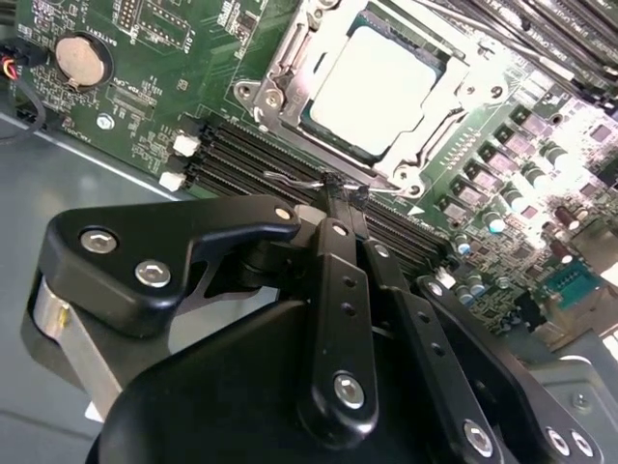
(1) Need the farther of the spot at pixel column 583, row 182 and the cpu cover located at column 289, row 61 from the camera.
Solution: the spot at pixel column 583, row 182
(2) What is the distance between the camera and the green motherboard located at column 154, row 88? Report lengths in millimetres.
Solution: 171 mm
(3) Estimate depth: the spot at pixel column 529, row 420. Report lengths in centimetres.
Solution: 7.9 cm
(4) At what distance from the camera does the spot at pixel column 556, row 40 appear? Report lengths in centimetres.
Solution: 15.0 cm
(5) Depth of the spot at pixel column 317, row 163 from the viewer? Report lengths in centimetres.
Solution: 18.6 cm
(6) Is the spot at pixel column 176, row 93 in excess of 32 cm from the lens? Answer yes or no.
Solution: no
